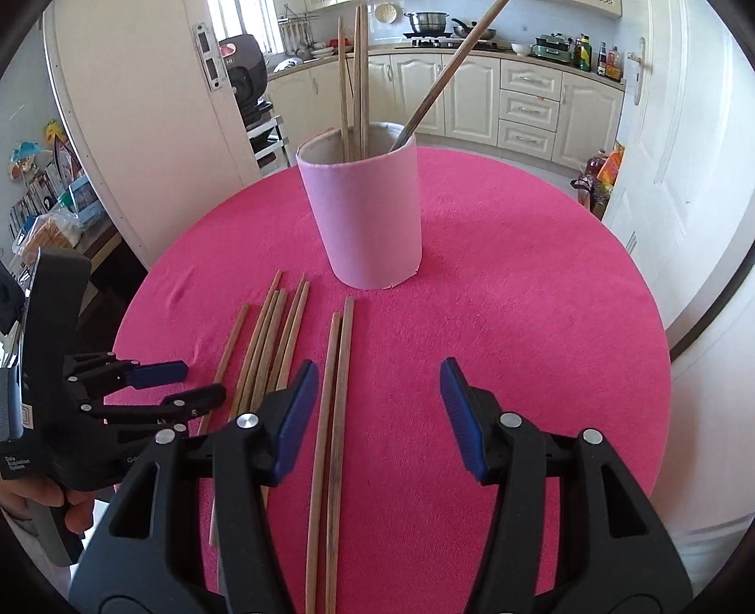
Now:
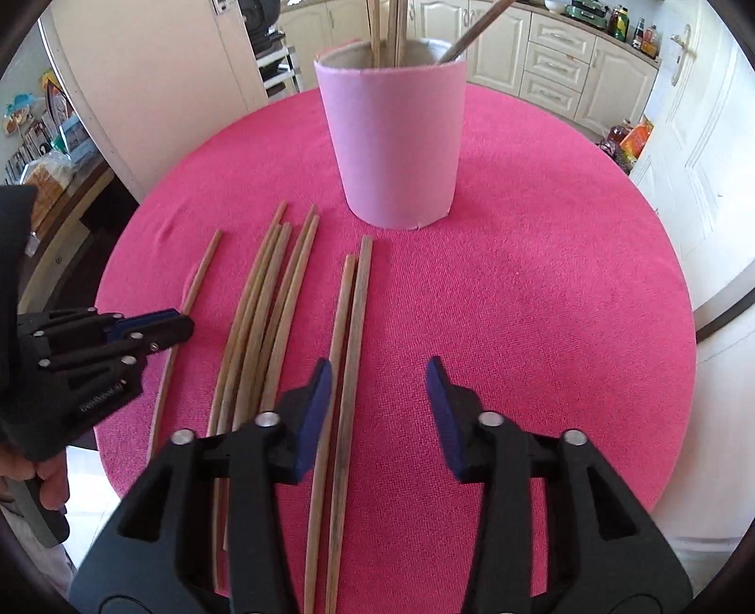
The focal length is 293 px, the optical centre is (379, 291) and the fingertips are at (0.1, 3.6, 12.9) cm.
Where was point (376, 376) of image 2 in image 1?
[361, 412]
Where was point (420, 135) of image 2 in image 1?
[382, 211]
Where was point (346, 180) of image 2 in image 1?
[329, 252]
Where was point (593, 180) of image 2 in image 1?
[552, 221]
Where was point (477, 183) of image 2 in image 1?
[442, 241]
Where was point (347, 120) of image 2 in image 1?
[324, 205]
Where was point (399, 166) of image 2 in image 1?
[369, 237]
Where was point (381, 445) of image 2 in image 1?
[368, 465]
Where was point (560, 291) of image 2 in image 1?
[518, 325]
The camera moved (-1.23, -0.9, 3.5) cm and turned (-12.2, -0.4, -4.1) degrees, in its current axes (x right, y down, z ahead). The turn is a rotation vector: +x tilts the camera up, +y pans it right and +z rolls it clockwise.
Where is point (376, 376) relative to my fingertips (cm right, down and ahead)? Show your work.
Same point in image 1: (361, 412)
Lens distortion: too large to triangulate
Depth by eye ≈ 14.4 cm
Right of the camera = (x − centre x) × depth / focal length = (376 − 379) × 14.4 / 293 = -0.1 cm
Down from the camera = (y − centre y) × depth / focal length = (376 − 291) × 14.4 / 293 = 4.2 cm
Offset = (right, down, depth) − fingertips = (-0.1, 4.2, 14.4) − (0.1, 3.6, 12.9) = (-0.2, 0.6, 1.5) cm
Between the fingers? maybe
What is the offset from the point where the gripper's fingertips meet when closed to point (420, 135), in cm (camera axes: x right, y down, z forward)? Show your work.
Same point in image 1: (382, 211)
Lens distortion: too large to triangulate
Depth by eye ≈ 12.5 cm
Right of the camera ≈ 1.9 cm
Down from the camera ≈ -7.5 cm
Offset = (right, down, depth) − fingertips = (1.9, -7.5, 12.5) − (0.1, 3.6, 12.9) = (1.8, -11.1, -0.4) cm
Between the fingers? no
